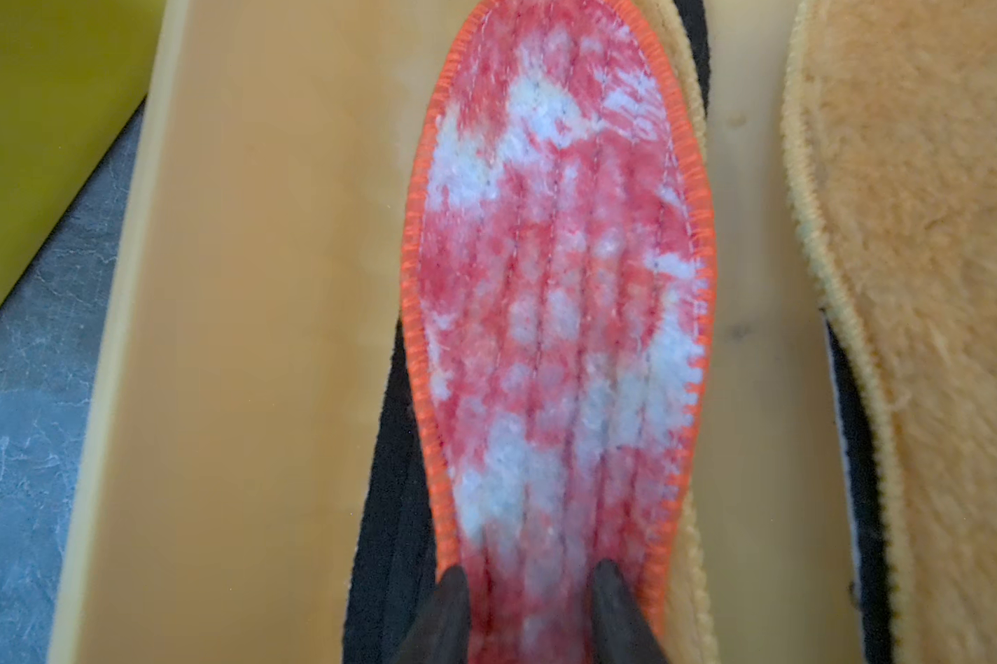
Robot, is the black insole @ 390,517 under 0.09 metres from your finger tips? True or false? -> true
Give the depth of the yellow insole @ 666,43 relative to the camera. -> I'd say 0.114 metres.
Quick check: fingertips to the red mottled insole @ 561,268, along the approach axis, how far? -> 0.031 metres along the approach axis.
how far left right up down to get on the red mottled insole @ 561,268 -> 0.007 metres to the right and 0.054 metres up to line up with the red mottled insole @ 561,268.
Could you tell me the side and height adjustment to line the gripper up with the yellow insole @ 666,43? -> The offset is 0.033 metres to the right and 0.094 metres up.
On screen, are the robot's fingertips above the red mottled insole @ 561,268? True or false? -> False.
